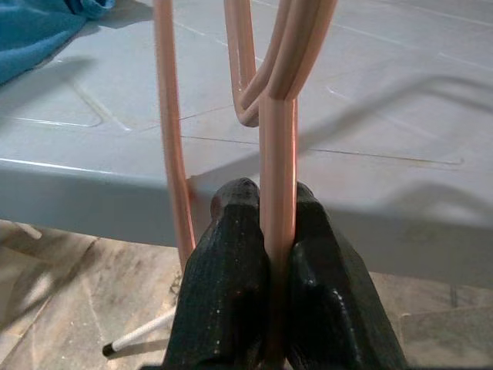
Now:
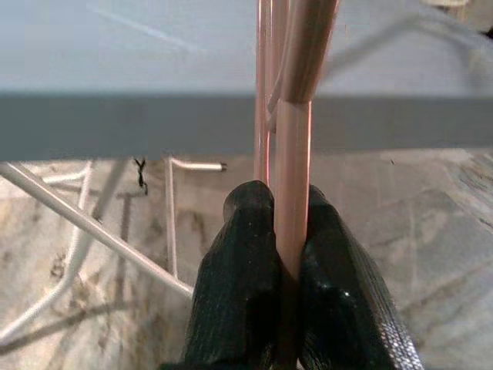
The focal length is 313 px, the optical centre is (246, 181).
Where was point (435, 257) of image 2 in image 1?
out of view
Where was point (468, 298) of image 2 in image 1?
out of view
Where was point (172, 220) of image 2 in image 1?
hidden
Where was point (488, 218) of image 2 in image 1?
out of view
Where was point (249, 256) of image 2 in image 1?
on the gripper
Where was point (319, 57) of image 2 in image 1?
on the gripper
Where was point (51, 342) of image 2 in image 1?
[157, 358]
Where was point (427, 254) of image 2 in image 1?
out of view
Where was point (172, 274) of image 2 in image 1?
hidden
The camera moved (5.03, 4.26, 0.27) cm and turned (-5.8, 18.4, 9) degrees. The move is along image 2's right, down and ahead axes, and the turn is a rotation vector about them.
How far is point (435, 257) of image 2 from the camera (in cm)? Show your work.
Match in image 1: out of view, so can't triangulate
Estimated depth ≈ 98.8 cm
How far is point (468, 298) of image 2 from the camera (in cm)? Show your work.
Match in image 1: out of view, so can't triangulate
Estimated depth ≈ 90.8 cm
